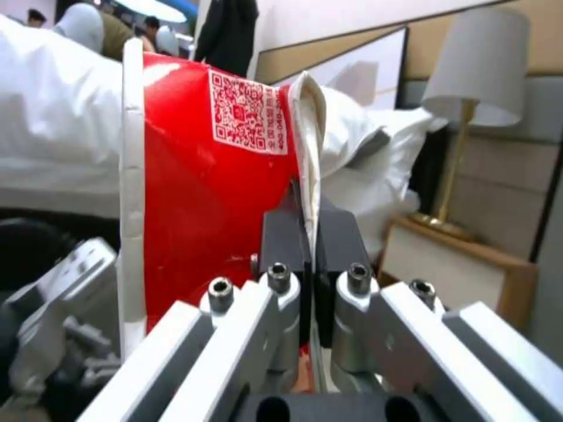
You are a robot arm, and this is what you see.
**Question:** Camera-to-pixel (504, 234) range?
**Answer:** 1.034 meters.

**Question:** Pixel (344, 77) and pixel (369, 234): which is further from the camera?
**Answer:** Pixel (344, 77).

**Question:** From where this photo was taken, how far away is pixel (431, 254)?
**Answer:** 0.933 meters.

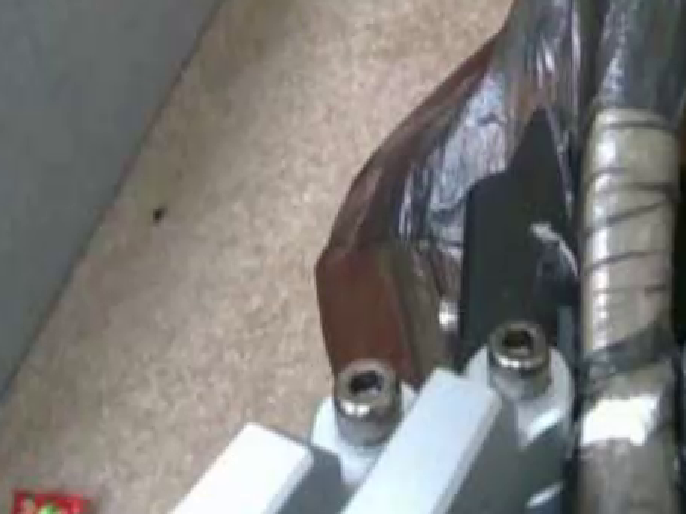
**Question:** Camera-to-pixel (14, 103) range?
**Answer:** 0.423 meters.

**Question:** Pixel (53, 313) and pixel (17, 84): which is further from the camera?
**Answer:** Pixel (53, 313).

**Question:** From where this photo was taken, how far away is pixel (81, 451)?
**Answer:** 0.455 meters.

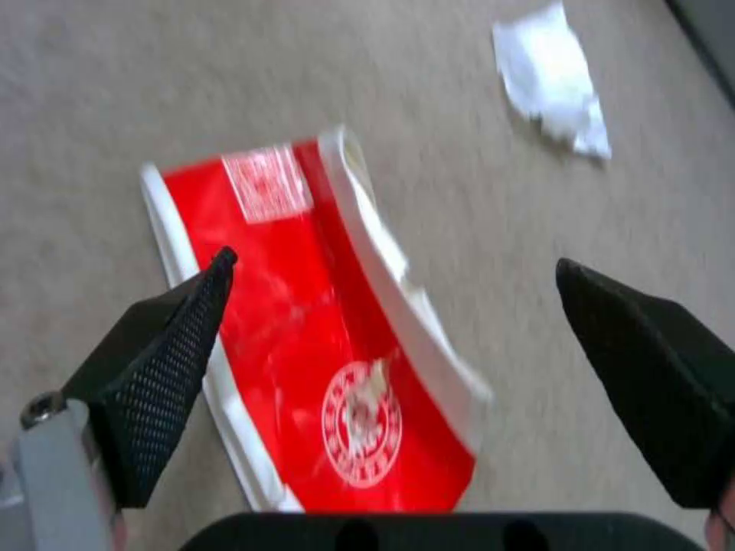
**Question:** Camera-to-pixel (609, 448) range?
**Answer:** 0.263 meters.

**Question:** Pixel (367, 32) and pixel (498, 457): which is further from the camera?
**Answer:** Pixel (367, 32).

**Question:** From where this photo was taken, how far away is pixel (554, 330)?
**Answer:** 0.279 meters.

